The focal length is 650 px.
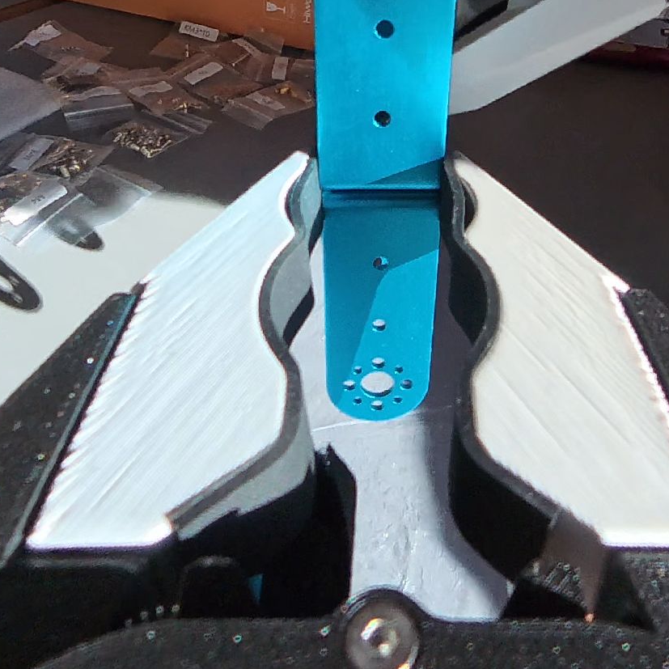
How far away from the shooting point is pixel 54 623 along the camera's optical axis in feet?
0.210

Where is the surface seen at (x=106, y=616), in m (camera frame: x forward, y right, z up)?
(0.064, -0.019, -0.023)

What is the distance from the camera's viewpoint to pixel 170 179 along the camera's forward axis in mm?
370

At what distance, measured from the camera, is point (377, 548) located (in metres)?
0.245

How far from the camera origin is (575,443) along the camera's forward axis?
0.240 feet

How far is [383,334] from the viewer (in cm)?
15.2

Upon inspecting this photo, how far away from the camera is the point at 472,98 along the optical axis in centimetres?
13.8

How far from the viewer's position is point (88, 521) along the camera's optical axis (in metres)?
0.071

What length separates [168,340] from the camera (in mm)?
89

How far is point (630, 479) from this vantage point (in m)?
0.069

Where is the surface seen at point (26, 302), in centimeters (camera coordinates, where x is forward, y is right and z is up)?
(30.4, -13.4, 1.9)
